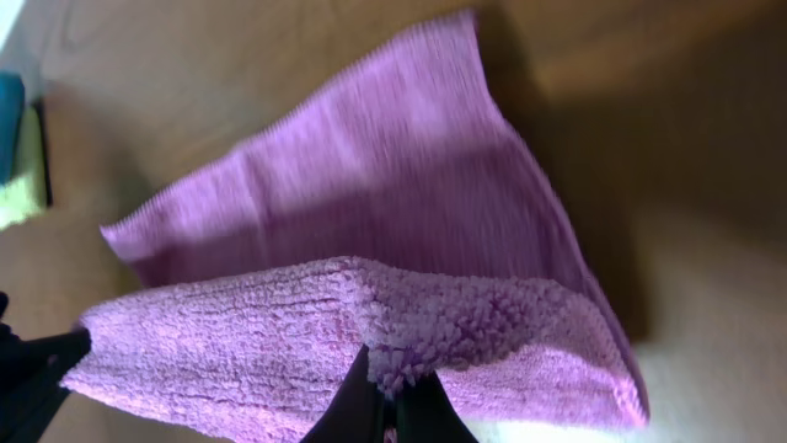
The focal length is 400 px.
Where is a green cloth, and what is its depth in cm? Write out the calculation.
Pixel: (22, 192)
Opposite edges: (23, 113), (23, 220)
Apparent size = 220 - 113 = 107 px
Real size ≈ 11.6 cm
Distance = focal length × real size / apparent size = 400 × 11.6 / 107 = 43.4 cm
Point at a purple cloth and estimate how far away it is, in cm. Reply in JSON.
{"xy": [391, 177], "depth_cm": 16.8}
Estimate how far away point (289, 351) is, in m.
0.163
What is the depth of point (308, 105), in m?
0.196
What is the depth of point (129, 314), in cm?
22.0
